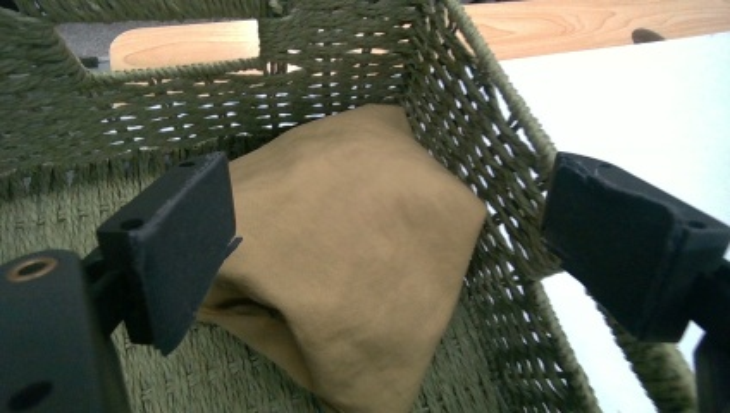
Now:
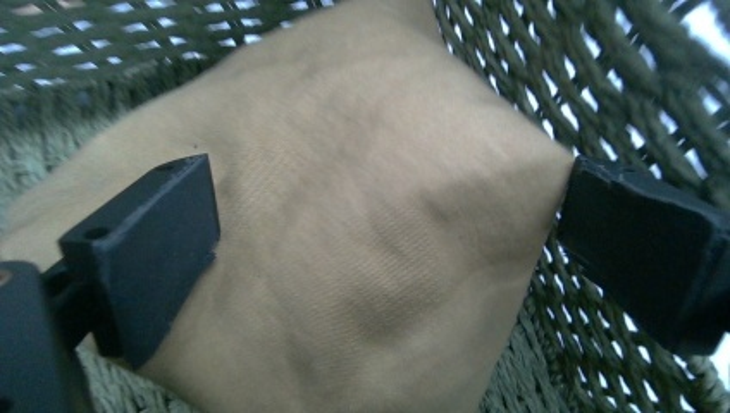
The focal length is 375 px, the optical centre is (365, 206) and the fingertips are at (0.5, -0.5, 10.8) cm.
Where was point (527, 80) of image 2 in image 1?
[460, 158]
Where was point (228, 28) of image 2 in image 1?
[269, 117]
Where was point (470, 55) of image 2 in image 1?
[429, 141]
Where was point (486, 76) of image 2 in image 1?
[439, 155]
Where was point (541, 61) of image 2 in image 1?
[465, 147]
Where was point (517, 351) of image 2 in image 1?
[464, 353]
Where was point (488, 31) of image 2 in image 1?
[438, 127]
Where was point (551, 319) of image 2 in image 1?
[489, 327]
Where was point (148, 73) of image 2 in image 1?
[212, 144]
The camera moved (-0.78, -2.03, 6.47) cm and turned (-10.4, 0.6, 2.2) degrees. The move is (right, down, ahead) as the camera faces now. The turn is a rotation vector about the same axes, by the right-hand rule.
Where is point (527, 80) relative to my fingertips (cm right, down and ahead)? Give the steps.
In image 1: (460, 158)
Lens distortion: small
Corrected for the turn = (460, 158) rotated by (10.4, -0.6, -2.2) degrees = (456, 83)
Shift in x = 456 − 527 = -71 px
Pixels from centre = 456 − 365 = 91 px
Depth = (focal length × move right − pixels from centre × move ahead) ÷ shift = (375 × (-0.78) − 91 × 6.47) ÷ (-71) = (-292.5 − 588.77) ÷ (-71) = -881.27 ÷ (-71) = 12.4 cm
Right of the camera = (x − centre x) × depth ÷ focal length = (527 − 365) × 12.4 ÷ 375 = 5.4 cm
Down from the camera = (y − centre y) × depth ÷ focal length = (80 − 206) × 12.4 ÷ 375 = -4.2 cm
From the fingertips = (right, down, depth) − fingertips = (5.4, -4.2, 12.4) − (0.5, -0.5, 10.8) = (4.9, -3.7, 1.6) cm
Between the fingers? no
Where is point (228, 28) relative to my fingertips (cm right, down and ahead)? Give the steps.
In image 1: (269, 117)
Lens distortion: small
Corrected for the turn = (269, 117) rotated by (10.4, -0.6, -2.2) degrees = (254, 45)
Shift in x = 254 − 228 = 26 px
Pixels from centre = 254 − 365 = -111 px
Depth = (focal length × move right − pixels from centre × move ahead) ÷ shift = (375 × (-0.78) − (-111) × 6.47) ÷ 26 = (-292.5 − (-718.17)) ÷ 26 = 425.67 ÷ 26 = 16.4 cm
Right of the camera = (x − centre x) × depth ÷ focal length = (228 − 365) × 16.4 ÷ 375 = -6.0 cm
Down from the camera = (y − centre y) × depth ÷ focal length = (28 − 206) × 16.4 ÷ 375 = -7.8 cm
From the fingertips = (right, down, depth) − fingertips = (-6.0, -7.8, 16.4) − (0.5, -0.5, 10.8) = (-6.5, -7.3, 5.6) cm
Between the fingers? no
